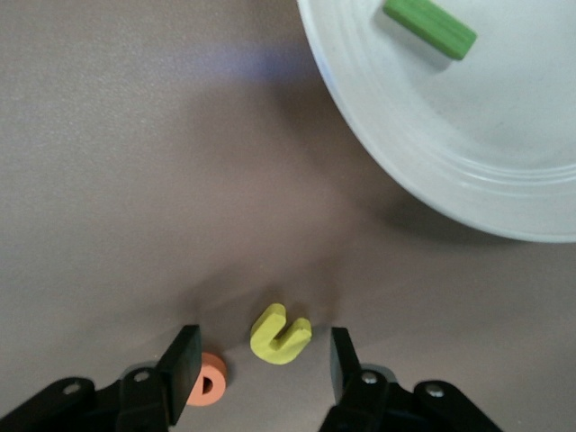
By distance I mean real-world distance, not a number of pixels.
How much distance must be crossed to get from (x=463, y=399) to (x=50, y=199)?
0.159 meters

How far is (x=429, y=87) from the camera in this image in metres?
0.123

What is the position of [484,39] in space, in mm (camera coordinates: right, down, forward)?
(67, -62, 119)

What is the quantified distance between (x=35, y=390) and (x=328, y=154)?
0.174 meters

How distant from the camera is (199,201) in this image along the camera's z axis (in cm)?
13.8

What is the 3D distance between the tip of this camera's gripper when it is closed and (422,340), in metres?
0.074

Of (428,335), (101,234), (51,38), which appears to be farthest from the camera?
(428,335)

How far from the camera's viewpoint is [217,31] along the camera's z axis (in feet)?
0.389

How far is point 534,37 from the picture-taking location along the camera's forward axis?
0.120 m

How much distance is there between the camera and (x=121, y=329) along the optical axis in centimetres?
15.5

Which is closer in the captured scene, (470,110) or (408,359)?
(470,110)

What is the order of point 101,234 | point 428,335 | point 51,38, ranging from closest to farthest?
point 51,38, point 101,234, point 428,335

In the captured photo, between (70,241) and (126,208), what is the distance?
2.8cm

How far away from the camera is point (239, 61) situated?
0.401ft

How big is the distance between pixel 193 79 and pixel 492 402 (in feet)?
0.694

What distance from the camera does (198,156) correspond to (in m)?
0.132

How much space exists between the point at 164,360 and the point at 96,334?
5.0 cm

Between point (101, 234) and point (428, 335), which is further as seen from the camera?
point (428, 335)

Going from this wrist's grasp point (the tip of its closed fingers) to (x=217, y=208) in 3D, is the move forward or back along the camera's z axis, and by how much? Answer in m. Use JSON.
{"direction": "back", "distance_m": 0.025}

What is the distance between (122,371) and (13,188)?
0.304 feet

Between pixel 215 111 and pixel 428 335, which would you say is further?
pixel 428 335

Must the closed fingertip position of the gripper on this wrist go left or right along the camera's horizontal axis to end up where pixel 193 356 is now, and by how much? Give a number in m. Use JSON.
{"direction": "left", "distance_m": 0.030}

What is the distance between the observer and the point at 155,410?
0.302 ft

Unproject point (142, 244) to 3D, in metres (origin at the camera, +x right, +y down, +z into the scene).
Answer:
(-0.061, 0.011, 0.142)

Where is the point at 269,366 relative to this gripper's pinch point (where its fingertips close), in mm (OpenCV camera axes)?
(1, 12, 2)

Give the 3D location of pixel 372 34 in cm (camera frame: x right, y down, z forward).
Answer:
(2.7, -6.0, 11.4)

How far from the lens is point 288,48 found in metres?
0.121
